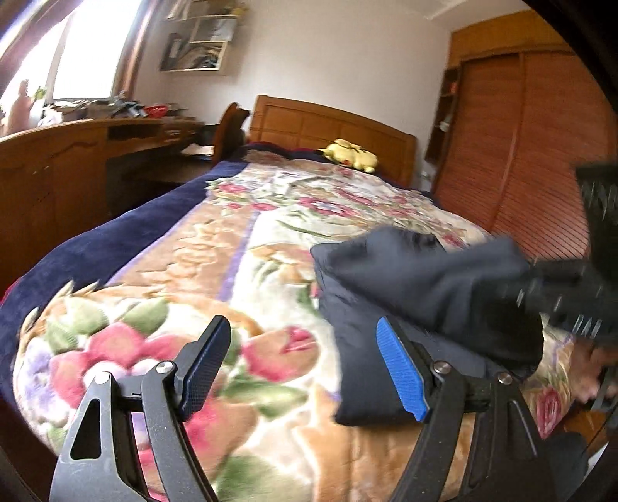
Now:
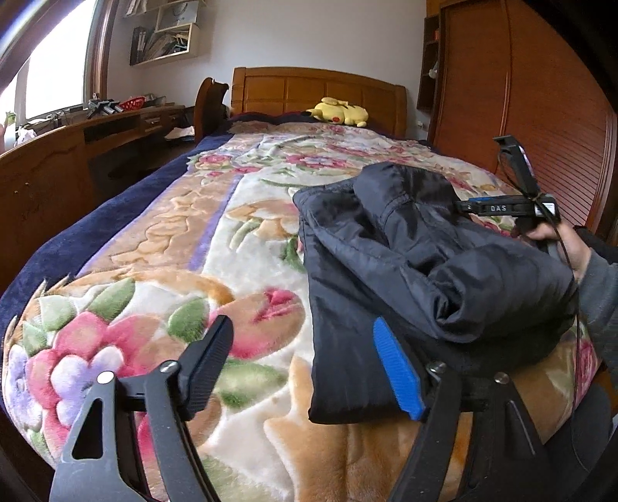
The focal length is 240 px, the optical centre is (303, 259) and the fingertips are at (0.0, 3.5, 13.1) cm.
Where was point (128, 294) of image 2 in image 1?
[163, 314]
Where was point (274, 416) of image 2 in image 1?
[301, 425]
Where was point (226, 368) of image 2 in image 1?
[259, 388]
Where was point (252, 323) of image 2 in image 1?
[278, 353]
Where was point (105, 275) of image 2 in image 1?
[137, 290]
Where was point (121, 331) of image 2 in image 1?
[161, 347]
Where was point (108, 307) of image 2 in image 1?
[144, 322]
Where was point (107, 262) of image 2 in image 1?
[137, 277]
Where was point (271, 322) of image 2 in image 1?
[294, 355]
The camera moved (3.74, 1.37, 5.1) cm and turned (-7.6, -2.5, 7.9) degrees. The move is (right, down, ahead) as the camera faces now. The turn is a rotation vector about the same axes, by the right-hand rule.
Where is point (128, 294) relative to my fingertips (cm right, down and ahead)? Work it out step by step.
Match in image 1: (163, 314)
Lens distortion: too large to triangulate
Depth by eye ≈ 18.8 cm
Right of the camera ≈ -17.2 cm
Down from the camera ≈ 3.5 cm
Offset = (right, down, depth) - fingertips = (-17.2, 3.5, 18.8) - (0.0, 3.5, 13.1) = (-17.2, 0.0, 5.7) cm
Would closing now pinch that exact spot? no
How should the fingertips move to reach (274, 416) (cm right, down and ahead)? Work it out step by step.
Match in image 1: (301, 425)
Lens distortion: too large to triangulate
Depth by eye ≈ 11.6 cm
Right of the camera ≈ -1.6 cm
Down from the camera ≈ 9.1 cm
Offset = (right, down, depth) - fingertips = (-1.6, 9.1, 11.6) - (0.0, 3.5, 13.1) = (-1.6, 5.6, -1.5) cm
Would closing now pinch that exact spot? no
